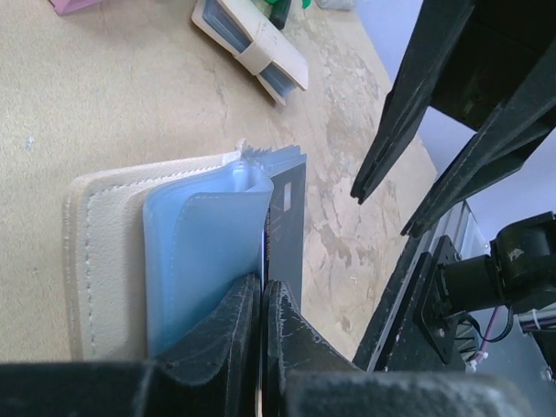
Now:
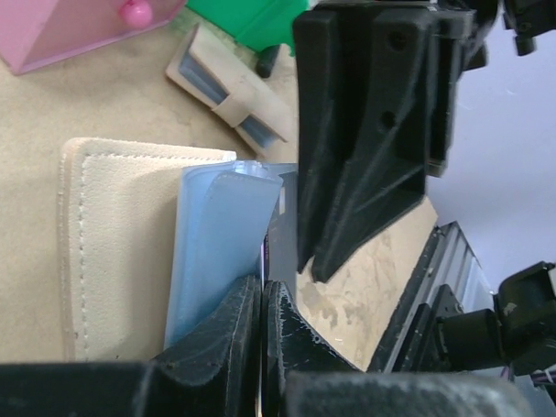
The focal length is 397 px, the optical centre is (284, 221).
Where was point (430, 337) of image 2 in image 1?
[432, 281]
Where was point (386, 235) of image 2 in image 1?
[391, 186]
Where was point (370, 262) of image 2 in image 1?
[378, 211]
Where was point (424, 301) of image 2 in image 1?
[426, 250]
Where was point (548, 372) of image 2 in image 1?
[536, 319]
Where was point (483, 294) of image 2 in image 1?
[478, 245]
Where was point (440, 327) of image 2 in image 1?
[441, 272]
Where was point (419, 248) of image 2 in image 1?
[421, 201]
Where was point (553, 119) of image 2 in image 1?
hidden
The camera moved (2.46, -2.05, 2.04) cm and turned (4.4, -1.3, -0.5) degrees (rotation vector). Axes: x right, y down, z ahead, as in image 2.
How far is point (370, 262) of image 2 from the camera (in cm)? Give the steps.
In image 1: (378, 211)
Lens distortion: small
With the camera's turn undone = (378, 211) rotated by (-4.4, 1.3, 0.5) degrees = (388, 242)
Disparity in y = 242 − 262 = -20 px
Pixels from centre = 242 − 221 = 21 px
Depth = (focal length × move down − pixels from centre × move ahead) ÷ disparity = (397 × (-2.05) − 21 × 2.04) ÷ (-20) = (-813.85 − 42.84) ÷ (-20) = -856.69 ÷ (-20) = 42.8 cm
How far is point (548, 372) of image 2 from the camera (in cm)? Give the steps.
In image 1: (536, 319)
Lens distortion: small
With the camera's turn undone = (536, 319) rotated by (-4.4, 1.3, 0.5) degrees = (554, 356)
Disparity in y = 356 − 372 = -16 px
Pixels from centre = 356 − 221 = 135 px
Depth = (focal length × move down − pixels from centre × move ahead) ÷ disparity = (397 × (-2.05) − 135 × 2.04) ÷ (-16) = (-813.85 − 275.4) ÷ (-16) = -1089.25 ÷ (-16) = 68.1 cm
